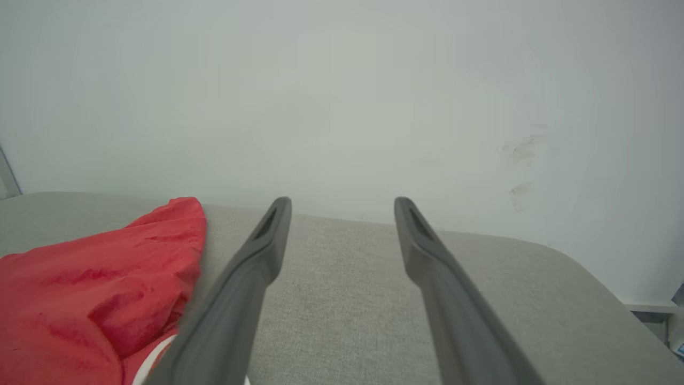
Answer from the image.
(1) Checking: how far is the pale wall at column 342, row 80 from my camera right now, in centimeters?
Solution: 54.4 cm
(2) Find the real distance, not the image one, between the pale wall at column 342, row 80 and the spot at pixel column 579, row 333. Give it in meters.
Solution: 0.536 m
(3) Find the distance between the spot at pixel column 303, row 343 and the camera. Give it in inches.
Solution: 9.2 in
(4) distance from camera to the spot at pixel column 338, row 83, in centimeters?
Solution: 54.7 cm
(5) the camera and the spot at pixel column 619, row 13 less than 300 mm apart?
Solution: nope
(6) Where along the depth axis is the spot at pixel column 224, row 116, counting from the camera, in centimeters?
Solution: 60.5 cm
